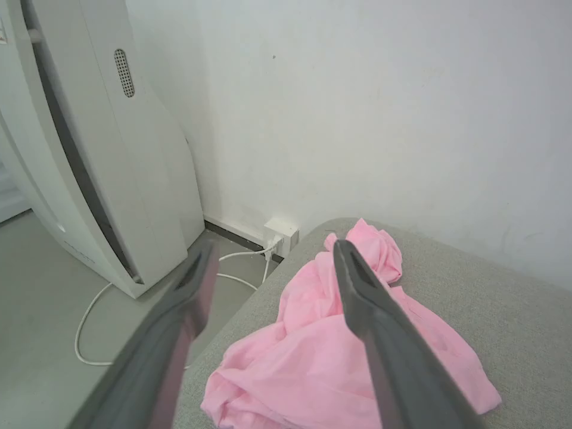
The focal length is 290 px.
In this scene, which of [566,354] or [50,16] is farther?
[50,16]

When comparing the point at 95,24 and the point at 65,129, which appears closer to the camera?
the point at 95,24

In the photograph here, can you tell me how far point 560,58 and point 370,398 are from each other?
492mm

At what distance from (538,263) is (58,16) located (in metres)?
0.899

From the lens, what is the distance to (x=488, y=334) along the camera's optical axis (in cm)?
32.7

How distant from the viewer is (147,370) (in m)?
0.061

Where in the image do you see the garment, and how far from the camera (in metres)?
[317,375], 0.255 metres

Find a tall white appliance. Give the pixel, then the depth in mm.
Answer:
(85, 148), 530 mm

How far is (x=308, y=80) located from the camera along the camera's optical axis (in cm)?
58.1

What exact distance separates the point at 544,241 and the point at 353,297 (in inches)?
23.76

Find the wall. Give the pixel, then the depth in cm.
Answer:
[413, 120], 51.7 cm

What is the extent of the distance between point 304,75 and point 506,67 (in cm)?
33.7

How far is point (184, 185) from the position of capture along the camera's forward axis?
2.849ft

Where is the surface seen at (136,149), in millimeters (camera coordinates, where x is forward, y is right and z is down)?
(621, -320, -138)

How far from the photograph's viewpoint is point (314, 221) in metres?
0.774

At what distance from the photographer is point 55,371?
656 mm

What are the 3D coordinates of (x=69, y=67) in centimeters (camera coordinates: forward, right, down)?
(45.6, -35.1, -23.9)

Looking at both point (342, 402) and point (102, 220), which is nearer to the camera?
point (342, 402)

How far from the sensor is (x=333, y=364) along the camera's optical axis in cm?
25.5

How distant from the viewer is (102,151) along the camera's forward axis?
556 mm
